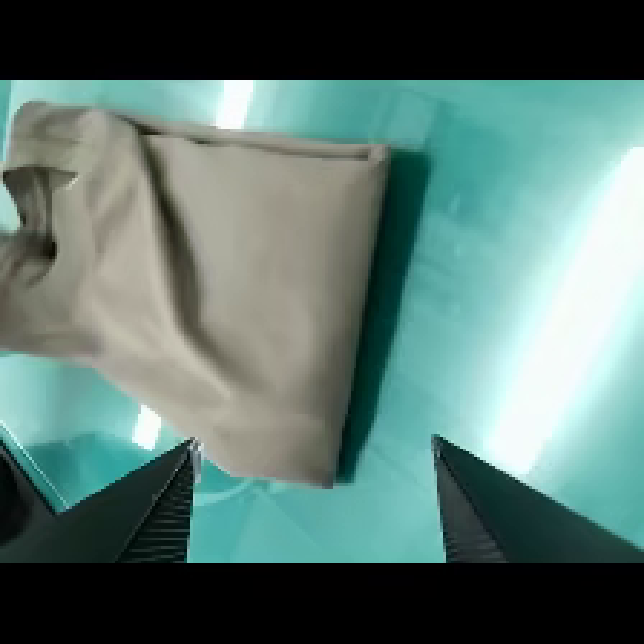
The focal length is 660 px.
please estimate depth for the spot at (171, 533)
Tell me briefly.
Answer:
5.7 in from the camera.
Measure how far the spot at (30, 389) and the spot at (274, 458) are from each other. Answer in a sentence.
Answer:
My estimate is 13.6 in.
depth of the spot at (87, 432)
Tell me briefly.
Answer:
21.2 in or so.
